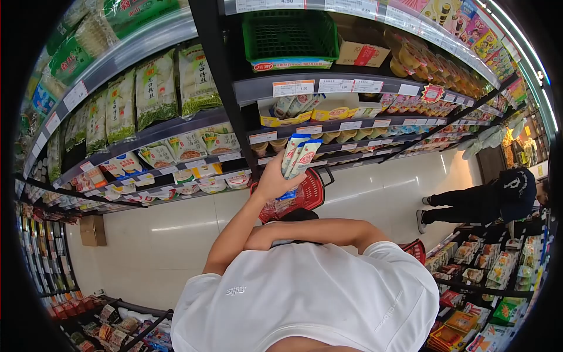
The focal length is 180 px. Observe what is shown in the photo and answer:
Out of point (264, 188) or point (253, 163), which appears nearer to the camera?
point (264, 188)

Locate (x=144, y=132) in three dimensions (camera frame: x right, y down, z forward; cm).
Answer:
(-40.1, -12.2, 37.4)

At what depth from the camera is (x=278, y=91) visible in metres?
0.37

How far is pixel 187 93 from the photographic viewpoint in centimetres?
36.5

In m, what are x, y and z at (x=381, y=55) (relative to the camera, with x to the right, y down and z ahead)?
(0.249, -0.319, 0.349)

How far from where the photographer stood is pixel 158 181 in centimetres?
87.0

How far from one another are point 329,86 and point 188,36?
1.056 ft

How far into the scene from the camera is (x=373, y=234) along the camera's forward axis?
381 mm

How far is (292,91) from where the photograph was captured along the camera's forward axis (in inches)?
14.79

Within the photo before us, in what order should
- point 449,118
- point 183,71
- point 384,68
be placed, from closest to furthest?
1. point 183,71
2. point 384,68
3. point 449,118

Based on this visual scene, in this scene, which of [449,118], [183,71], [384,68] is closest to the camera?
[183,71]

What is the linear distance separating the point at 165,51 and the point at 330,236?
67.5 centimetres

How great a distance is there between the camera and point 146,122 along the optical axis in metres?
0.36

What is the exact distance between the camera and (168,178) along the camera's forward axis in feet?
2.74

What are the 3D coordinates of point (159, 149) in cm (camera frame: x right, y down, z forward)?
(-48.6, -10.4, 54.7)

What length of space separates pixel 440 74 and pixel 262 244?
766 mm

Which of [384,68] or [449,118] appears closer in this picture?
[384,68]

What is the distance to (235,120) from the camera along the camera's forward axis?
0.43 meters

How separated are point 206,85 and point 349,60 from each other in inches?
14.40

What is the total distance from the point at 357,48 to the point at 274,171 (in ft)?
1.19

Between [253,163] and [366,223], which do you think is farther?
[253,163]

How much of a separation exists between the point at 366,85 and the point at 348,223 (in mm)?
353

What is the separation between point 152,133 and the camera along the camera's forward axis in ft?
1.26
